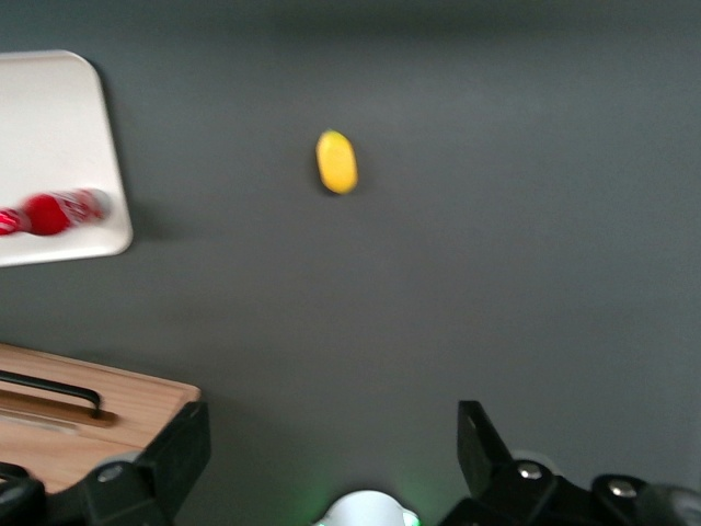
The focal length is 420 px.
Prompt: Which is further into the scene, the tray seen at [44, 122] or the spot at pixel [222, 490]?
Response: The spot at pixel [222, 490].

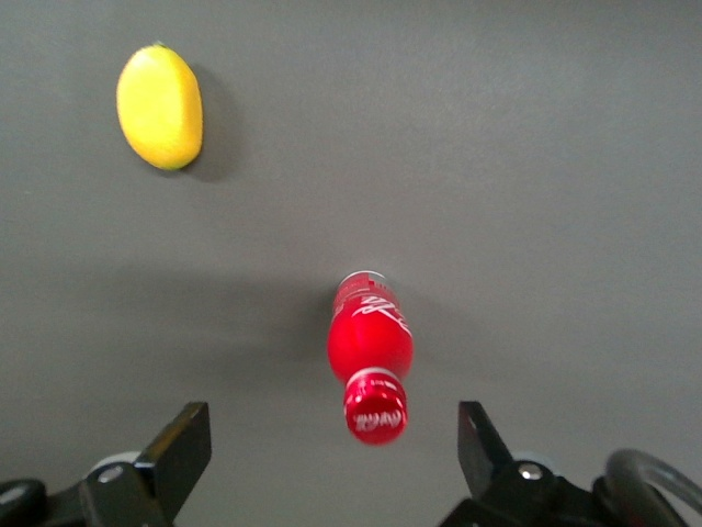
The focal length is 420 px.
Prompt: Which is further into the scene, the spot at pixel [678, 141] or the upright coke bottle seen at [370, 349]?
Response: The spot at pixel [678, 141].

